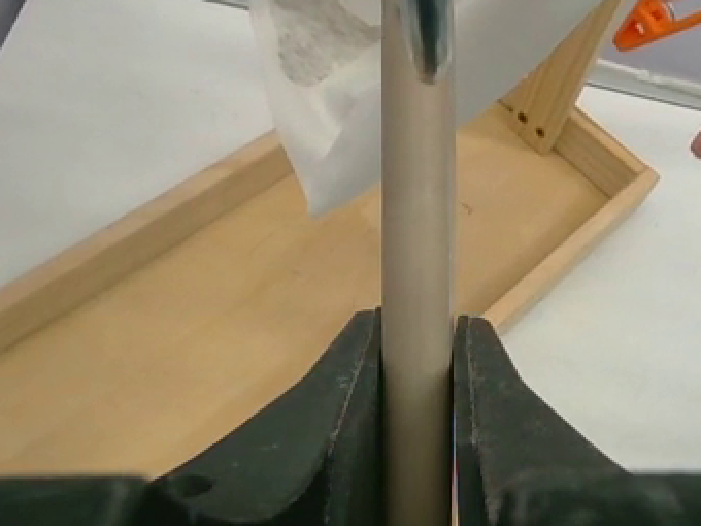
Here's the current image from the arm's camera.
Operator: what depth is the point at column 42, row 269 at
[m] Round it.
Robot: 0.56 m
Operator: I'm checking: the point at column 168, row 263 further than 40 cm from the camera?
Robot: Yes
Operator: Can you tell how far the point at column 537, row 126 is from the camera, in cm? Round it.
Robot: 73 cm
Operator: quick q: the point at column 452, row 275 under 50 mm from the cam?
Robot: No
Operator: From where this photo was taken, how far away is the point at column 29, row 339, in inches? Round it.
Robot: 23 in
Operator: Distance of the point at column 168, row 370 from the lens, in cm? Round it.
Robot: 59 cm
